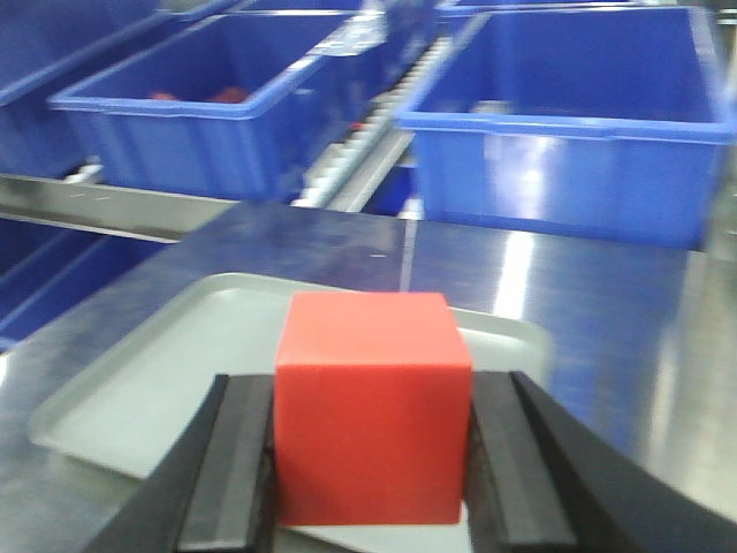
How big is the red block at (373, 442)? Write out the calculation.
Physical size ~ 4.4 cm
Opposite edges: (373, 293), (373, 523)
Apparent size = 523 - 293 = 230 px
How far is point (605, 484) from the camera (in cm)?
8.0
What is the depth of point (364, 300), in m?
0.12
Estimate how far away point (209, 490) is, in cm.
8.3
